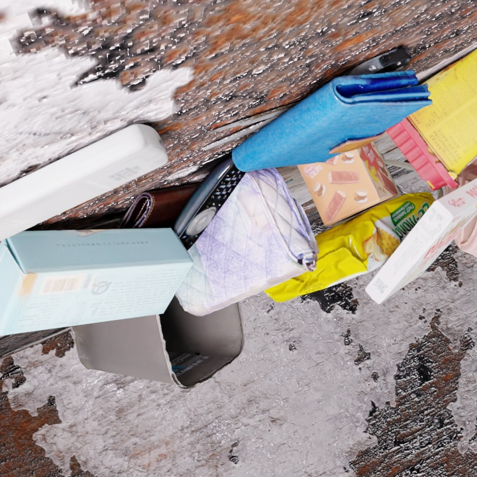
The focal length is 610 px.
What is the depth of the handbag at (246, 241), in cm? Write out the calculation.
Edges: (176, 294), (314, 234)
Physical size across the view ≈ 17.6 cm
Apparent size = √((314 - 176)² + (294 - 234)²) = 150 px
Depth = focal length · physical size / apparent size = 610 · 17.6 / 150 = 71.6 cm
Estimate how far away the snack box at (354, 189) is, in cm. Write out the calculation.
Edges: (311, 196), (384, 163)
Physical size across the view ≈ 10.3 cm
Apparent size = √((384 - 311)² + (196 - 163)²) = 80 px
Depth = focal length · physical size / apparent size = 610 · 10.3 / 80 = 78.5 cm
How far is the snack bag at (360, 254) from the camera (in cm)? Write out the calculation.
Edges: (264, 292), (426, 210)
Physical size across the view ≈ 23.1 cm
Apparent size = √((426 - 264)² + (292 - 210)²) = 182 px
Depth = focal length · physical size / apparent size = 610 · 23.1 / 182 = 77.4 cm
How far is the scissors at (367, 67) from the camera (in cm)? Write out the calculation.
Edges: (202, 148), (410, 54)
Physical size across the view ≈ 18.2 cm
Apparent size = √((410 - 202)² + (148 - 54)²) = 228 px
Depth = focal length · physical size / apparent size = 610 · 18.2 / 228 = 48.7 cm
